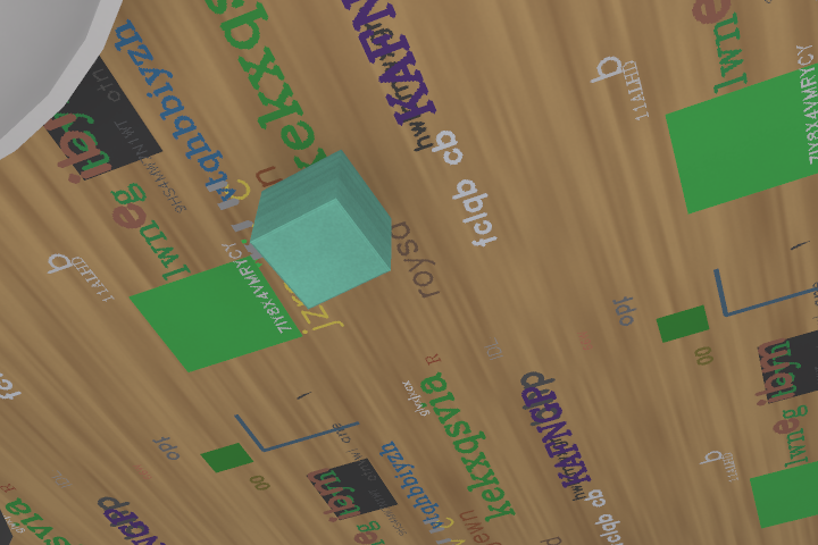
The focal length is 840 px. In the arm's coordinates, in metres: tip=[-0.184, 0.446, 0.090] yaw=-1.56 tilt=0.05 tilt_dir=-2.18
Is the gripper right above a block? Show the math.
Block: at (323, 231)
Spot straight below the gripper: (418, 73)
Offset right in the picture ~ -0.022 m
Offset up in the picture ~ -0.028 m
Picture right, in the arm's axes = (cos(yaw), sin(yaw)) = (cos(-1.56), sin(-1.56)) = (0.011, -1.000)
Picture up, in the arm's axes = (-sin(yaw), cos(yaw)) = (1.000, 0.011)
Move = offset right * picture right + offset up * picture up = -0.022 * (0.011, -1.000) + (-0.028) * (1.000, 0.011) = (-0.028, 0.022) m
New position = tip + move = (-0.184, 0.446) + (-0.028, 0.022) = (-0.212, 0.468) m
Length of the move = sqrt((-0.028)**2 + 0.022**2) = 0.036 m
Lined up (within 0.02 m)? 0.036 >= 0.02, so no
